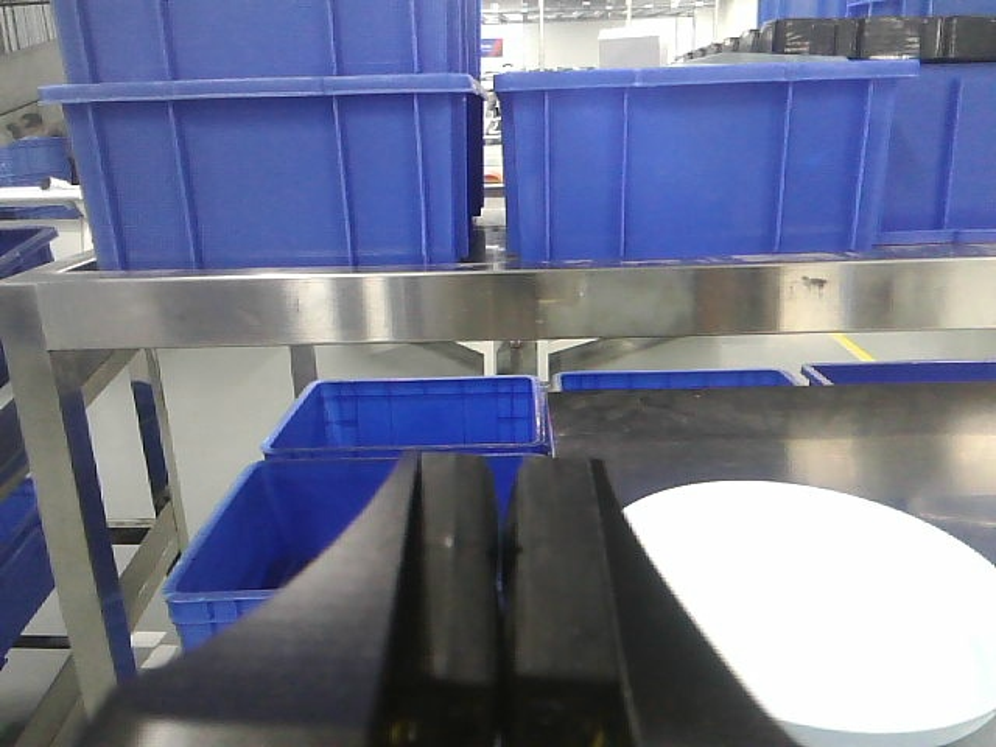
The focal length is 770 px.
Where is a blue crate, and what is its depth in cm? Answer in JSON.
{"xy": [783, 182], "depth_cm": 65.9}
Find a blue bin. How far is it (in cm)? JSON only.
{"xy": [942, 148], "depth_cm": 75.0}
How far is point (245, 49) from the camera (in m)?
0.638
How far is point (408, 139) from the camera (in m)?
0.646
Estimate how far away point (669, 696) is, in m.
0.065
